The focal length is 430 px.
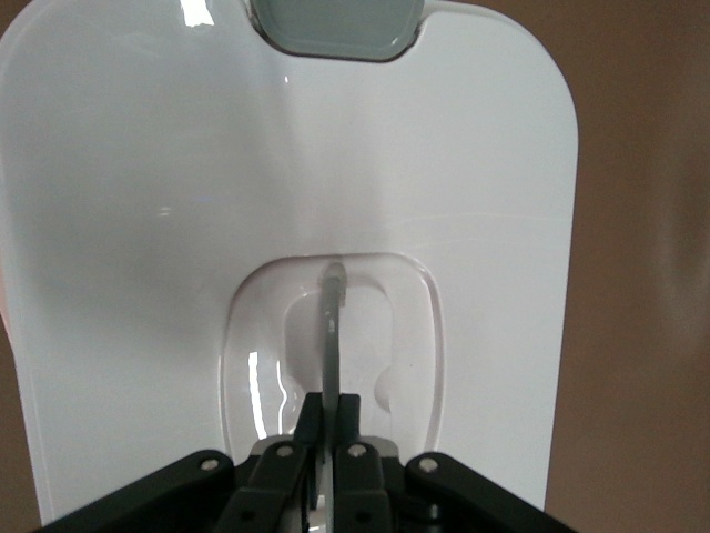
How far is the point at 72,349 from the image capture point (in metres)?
0.18

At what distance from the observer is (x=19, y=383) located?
178 mm

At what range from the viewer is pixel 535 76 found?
209 mm

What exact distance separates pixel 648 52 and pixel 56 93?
0.45 m

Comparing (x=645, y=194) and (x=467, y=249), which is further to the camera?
(x=645, y=194)

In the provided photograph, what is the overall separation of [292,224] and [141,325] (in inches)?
3.23

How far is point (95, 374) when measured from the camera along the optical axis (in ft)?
0.61

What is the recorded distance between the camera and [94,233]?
0.18 m

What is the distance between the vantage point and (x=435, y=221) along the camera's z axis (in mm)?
227

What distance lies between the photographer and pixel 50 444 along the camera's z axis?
0.604 ft

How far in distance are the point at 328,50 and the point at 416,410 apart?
0.19 meters

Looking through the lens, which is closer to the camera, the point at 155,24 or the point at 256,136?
the point at 155,24

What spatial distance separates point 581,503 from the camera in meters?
0.51

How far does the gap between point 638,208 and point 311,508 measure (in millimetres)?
429

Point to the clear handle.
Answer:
[331,322]

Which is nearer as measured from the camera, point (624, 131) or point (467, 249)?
point (467, 249)

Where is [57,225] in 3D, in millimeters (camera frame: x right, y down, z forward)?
(-122, -18, 173)

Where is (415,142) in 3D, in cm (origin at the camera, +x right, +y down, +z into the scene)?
(2.8, -6.3, 21.0)
